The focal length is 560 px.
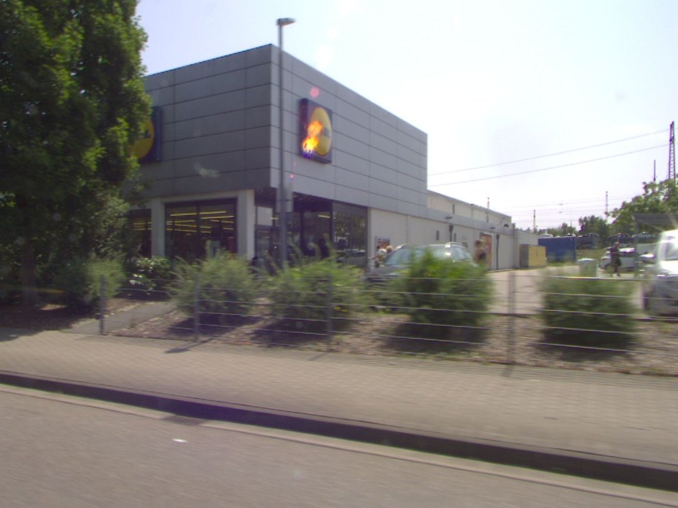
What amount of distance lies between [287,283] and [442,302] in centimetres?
252

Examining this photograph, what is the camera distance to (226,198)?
768 inches

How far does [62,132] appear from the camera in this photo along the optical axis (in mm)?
11488

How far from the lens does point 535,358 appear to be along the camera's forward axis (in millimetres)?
7701

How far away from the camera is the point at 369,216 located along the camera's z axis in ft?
84.7

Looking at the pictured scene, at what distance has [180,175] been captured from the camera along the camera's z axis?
20137mm

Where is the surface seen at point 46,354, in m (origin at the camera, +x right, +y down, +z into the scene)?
(-4.58, 1.52, 8.31)

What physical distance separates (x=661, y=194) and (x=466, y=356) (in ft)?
133

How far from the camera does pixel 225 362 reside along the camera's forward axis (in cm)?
778

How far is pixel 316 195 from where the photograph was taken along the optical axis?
2107 cm

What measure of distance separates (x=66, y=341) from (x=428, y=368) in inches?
253

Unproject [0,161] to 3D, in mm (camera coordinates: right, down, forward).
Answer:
(-7004, -1860, 10895)

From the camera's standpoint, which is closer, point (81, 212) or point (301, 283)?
point (301, 283)

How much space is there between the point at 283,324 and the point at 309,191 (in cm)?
1132

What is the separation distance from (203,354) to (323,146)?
13579 millimetres

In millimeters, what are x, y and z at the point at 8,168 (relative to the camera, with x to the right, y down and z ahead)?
(-7185, -1803, 11478)

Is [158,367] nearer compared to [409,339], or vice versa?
[158,367]

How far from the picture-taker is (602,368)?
7259mm

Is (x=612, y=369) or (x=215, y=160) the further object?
(x=215, y=160)

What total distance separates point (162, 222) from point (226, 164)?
3.75 m

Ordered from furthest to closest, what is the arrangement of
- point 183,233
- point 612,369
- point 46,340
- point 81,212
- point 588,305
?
point 183,233 → point 81,212 → point 46,340 → point 588,305 → point 612,369

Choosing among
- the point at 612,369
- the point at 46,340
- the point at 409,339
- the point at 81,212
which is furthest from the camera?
the point at 81,212

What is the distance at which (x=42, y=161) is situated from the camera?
35.5 feet
